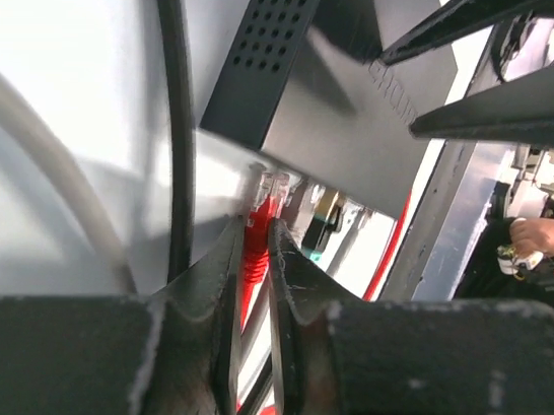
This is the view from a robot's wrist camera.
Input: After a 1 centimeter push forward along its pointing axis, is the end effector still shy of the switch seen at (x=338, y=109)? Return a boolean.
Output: True
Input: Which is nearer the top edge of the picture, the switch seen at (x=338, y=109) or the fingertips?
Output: The switch seen at (x=338, y=109)
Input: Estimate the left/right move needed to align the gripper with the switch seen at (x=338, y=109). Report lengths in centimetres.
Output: Right 3.0 centimeters
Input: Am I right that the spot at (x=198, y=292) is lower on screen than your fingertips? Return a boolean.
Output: True
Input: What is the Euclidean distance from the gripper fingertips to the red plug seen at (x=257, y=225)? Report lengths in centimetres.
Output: 0.2 centimeters
